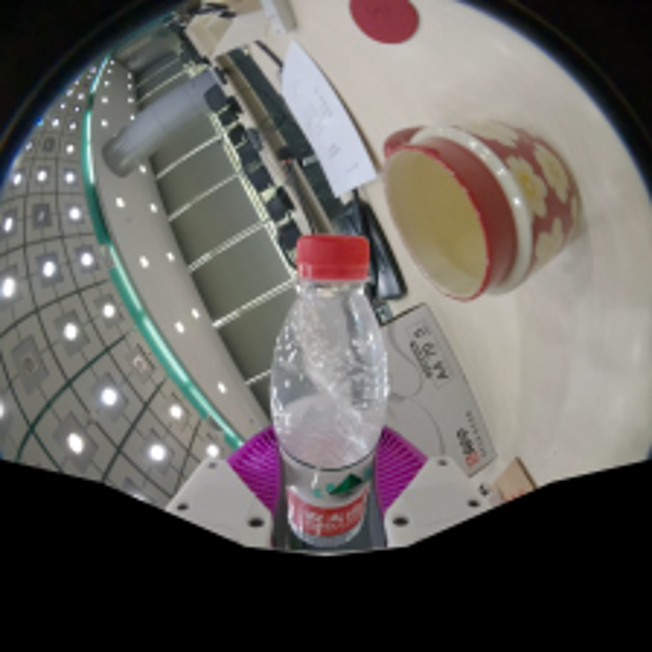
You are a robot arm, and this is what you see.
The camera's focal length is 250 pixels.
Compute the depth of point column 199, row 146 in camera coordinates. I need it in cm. About 415.1 centimetres from the camera.
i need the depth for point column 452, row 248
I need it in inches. Roughly 3.9 inches.
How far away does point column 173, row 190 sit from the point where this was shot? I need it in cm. Looks like 429.6 centimetres.
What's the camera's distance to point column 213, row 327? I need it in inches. 189.6 inches.
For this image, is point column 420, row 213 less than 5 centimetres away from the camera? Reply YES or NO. NO
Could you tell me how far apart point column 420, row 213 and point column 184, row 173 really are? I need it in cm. roughly 624.1 centimetres
